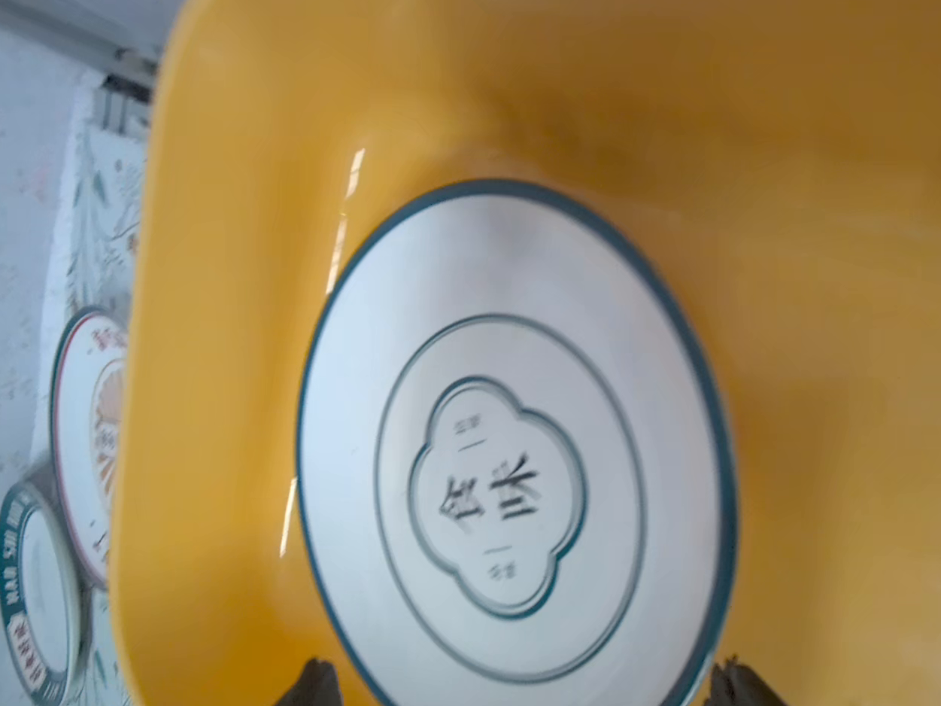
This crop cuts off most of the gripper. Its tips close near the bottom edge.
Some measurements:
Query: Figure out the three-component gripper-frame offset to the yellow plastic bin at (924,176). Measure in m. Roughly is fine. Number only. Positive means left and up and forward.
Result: [-0.08, 0.08, 0.05]
